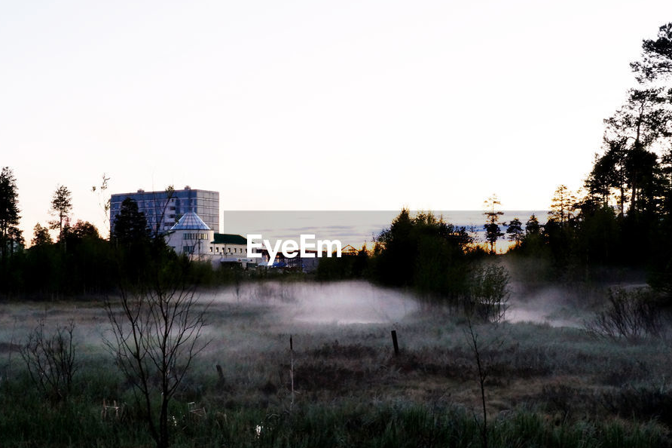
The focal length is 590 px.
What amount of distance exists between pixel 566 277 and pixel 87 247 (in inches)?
1688

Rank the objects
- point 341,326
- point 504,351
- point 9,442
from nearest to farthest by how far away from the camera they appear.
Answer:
1. point 9,442
2. point 504,351
3. point 341,326

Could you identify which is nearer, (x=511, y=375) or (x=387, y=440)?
(x=387, y=440)

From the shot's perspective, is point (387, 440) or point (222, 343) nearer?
point (387, 440)

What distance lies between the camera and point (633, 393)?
1091 cm

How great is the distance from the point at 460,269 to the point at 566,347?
15.4 metres

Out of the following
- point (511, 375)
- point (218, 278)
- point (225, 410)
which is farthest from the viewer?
point (218, 278)

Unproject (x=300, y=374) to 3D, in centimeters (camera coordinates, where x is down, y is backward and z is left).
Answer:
(370, -1433, 85)

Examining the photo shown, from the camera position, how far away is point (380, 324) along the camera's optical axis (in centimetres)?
2877

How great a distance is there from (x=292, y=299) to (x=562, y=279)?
73.4 feet

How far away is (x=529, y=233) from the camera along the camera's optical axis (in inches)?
2617

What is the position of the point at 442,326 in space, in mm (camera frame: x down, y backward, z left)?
(4693, -26484, -4897)

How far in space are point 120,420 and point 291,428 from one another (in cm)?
261

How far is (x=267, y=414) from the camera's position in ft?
30.6

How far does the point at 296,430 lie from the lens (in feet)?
27.7

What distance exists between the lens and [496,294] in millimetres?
30009

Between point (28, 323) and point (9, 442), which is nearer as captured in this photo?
point (9, 442)

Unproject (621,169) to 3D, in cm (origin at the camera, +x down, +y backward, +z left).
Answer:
(-440, -4629, -2309)

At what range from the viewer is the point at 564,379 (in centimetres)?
1365

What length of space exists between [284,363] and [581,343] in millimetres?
10491

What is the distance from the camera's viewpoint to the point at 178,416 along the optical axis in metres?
9.04

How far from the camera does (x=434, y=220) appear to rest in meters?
43.9

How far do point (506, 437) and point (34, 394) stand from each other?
27.4 feet
